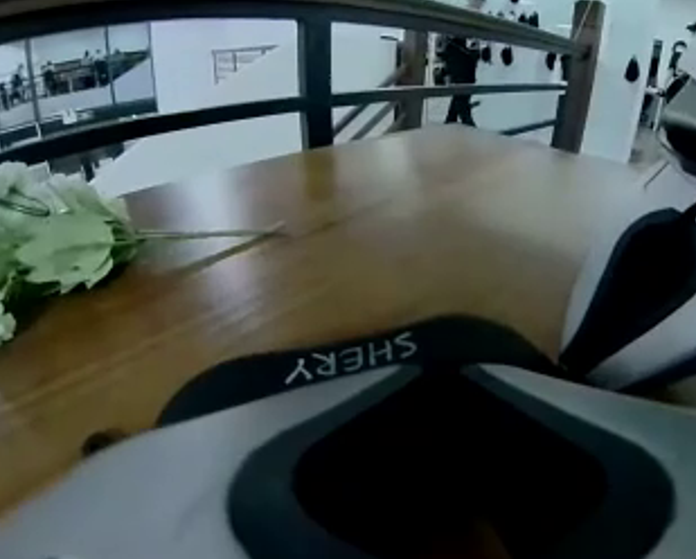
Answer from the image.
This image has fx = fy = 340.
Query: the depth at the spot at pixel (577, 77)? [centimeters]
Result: 125.7 centimeters
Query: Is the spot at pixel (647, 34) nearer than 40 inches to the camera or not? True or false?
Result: false
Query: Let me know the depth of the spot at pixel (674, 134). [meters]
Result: 0.079 meters
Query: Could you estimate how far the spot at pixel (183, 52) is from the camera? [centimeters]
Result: 467.2 centimeters
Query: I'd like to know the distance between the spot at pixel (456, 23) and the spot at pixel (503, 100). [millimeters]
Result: 3148 millimeters
